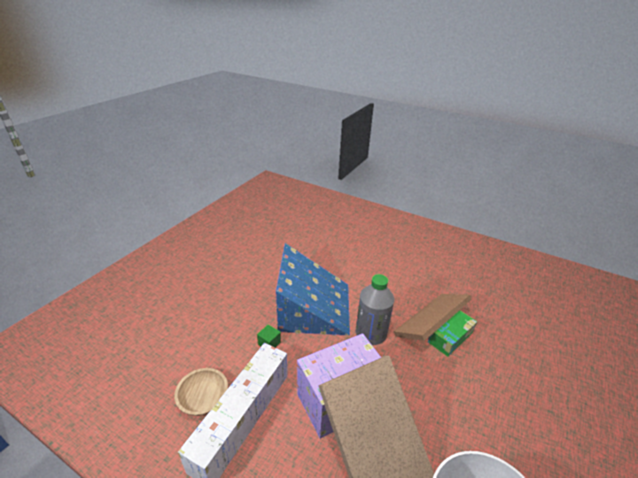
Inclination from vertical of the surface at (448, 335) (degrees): 90
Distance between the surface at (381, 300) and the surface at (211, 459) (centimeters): 36.7
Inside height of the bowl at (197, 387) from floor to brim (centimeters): 1.7
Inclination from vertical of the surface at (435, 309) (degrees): 54
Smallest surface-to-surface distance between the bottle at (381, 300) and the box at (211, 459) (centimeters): 16.3
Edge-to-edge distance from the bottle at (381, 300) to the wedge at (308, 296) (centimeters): 1.1
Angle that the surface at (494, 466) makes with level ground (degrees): 89
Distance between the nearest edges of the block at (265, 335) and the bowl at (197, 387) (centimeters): 9.4
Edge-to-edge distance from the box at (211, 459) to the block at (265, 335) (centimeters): 2.9
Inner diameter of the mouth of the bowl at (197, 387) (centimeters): 7.6
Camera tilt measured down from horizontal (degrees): 36
